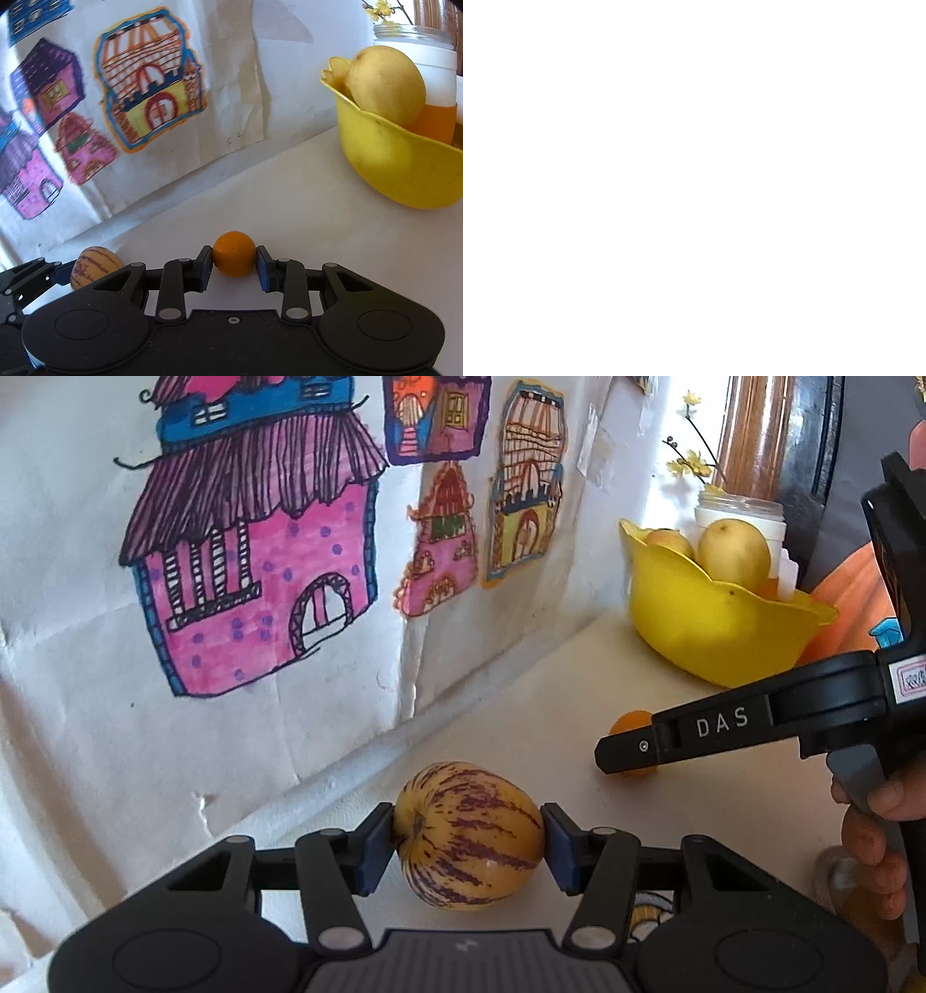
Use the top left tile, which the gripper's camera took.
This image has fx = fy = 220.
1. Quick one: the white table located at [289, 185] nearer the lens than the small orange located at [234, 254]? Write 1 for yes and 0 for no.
0
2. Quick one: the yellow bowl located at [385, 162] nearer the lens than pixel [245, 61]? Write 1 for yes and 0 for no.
1
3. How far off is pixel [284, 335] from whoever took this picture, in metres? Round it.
0.05 metres
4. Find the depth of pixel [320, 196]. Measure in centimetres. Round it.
20 centimetres
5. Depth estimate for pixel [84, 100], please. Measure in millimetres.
117 millimetres
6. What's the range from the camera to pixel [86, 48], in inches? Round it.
4 inches
